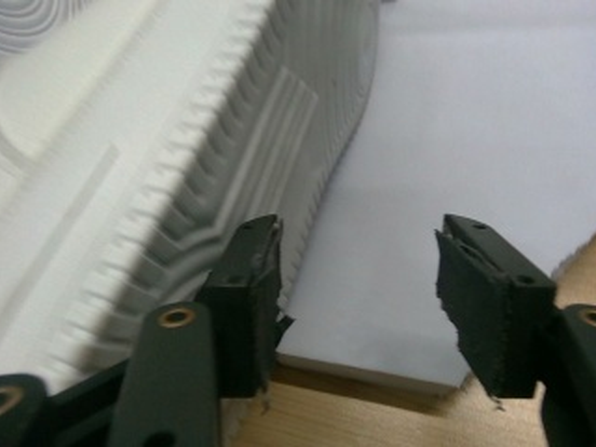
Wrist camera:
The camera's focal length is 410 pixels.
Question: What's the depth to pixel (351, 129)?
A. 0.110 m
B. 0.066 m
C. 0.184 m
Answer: C.

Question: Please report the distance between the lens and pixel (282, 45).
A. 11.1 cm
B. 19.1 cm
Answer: A.

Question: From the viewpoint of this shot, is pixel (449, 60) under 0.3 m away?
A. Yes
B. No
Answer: A.

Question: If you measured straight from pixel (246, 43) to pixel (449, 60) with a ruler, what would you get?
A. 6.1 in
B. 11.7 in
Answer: A.

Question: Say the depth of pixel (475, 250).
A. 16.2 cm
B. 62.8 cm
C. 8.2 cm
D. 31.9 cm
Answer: C.

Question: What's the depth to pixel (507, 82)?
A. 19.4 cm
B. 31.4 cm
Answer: A.

